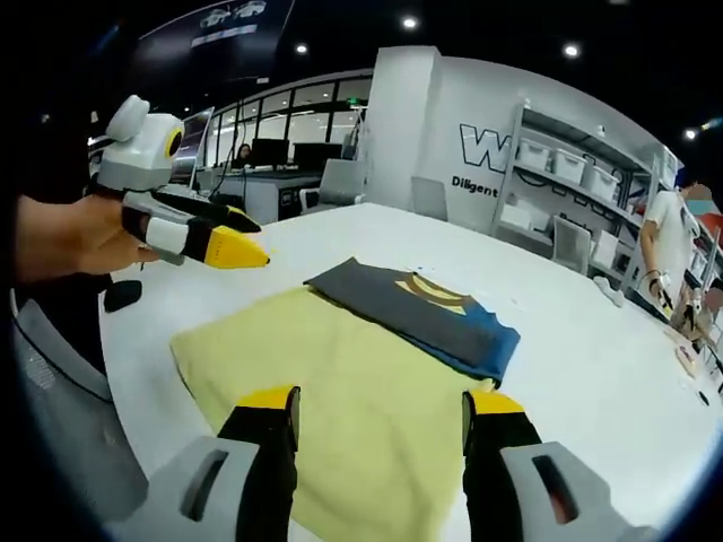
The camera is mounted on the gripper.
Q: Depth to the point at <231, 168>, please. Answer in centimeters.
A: 243.3 cm
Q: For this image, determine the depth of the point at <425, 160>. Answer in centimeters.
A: 240.6 cm
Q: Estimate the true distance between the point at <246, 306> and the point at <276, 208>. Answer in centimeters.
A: 193.8 cm
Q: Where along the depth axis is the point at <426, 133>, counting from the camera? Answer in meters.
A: 2.194 m
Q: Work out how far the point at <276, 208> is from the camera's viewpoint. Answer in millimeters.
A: 1968 mm
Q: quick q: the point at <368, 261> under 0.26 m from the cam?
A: no
